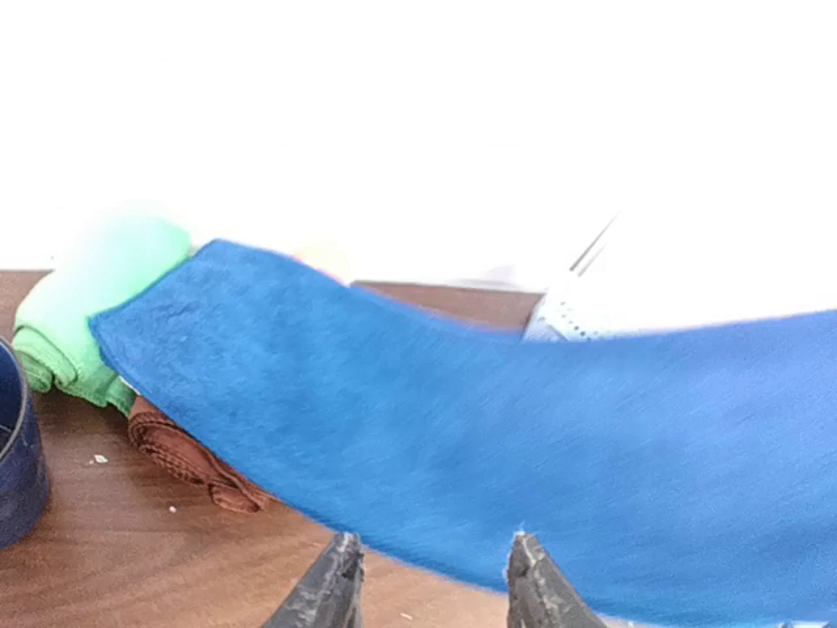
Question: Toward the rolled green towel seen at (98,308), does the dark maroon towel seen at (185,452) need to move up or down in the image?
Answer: Up

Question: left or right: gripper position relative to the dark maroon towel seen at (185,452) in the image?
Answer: Right

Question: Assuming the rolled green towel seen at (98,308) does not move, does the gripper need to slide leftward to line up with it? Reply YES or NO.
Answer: YES

